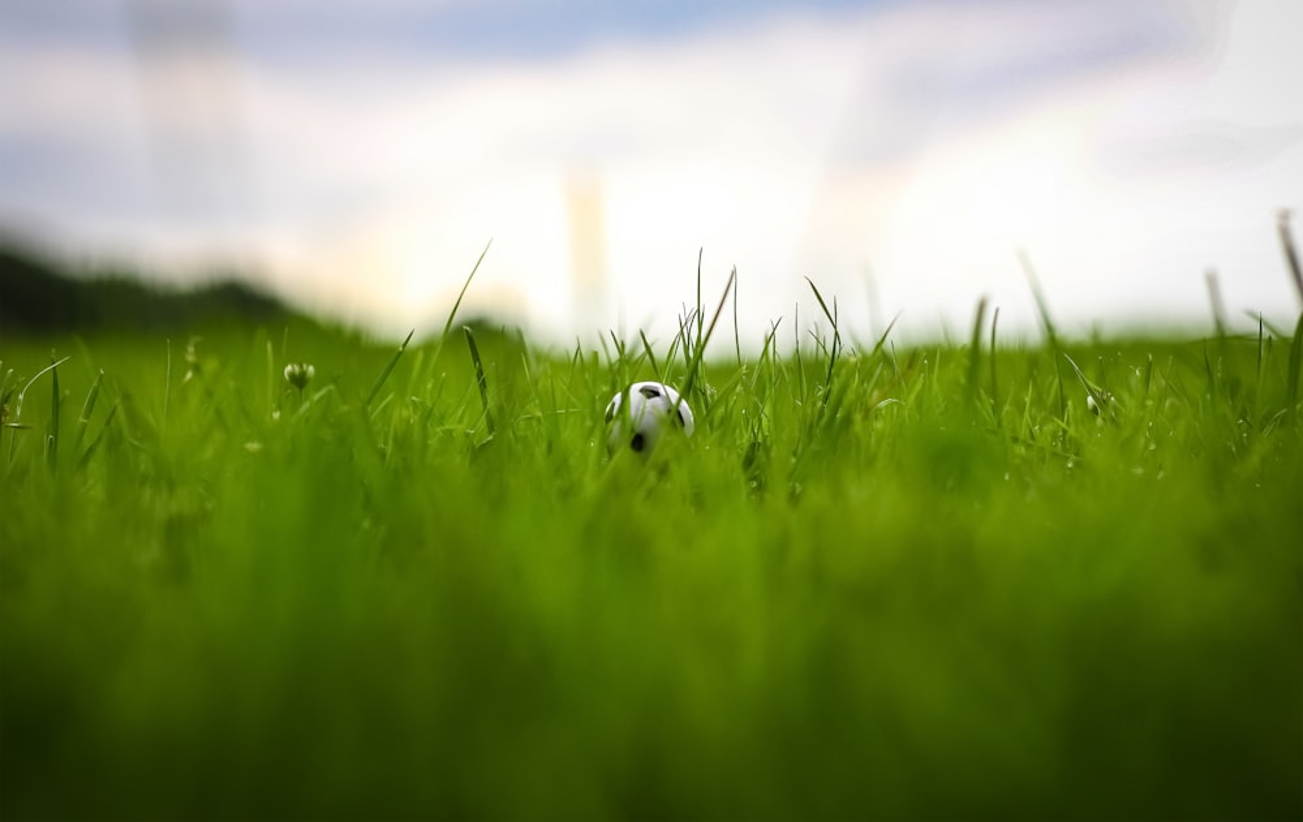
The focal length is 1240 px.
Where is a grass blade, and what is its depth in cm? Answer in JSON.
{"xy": [706, 336], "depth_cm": 54.3}
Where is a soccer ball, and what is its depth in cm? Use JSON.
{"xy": [646, 416], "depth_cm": 50.0}
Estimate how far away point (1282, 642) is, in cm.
34.0
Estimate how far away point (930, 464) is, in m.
0.442
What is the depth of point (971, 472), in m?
0.447
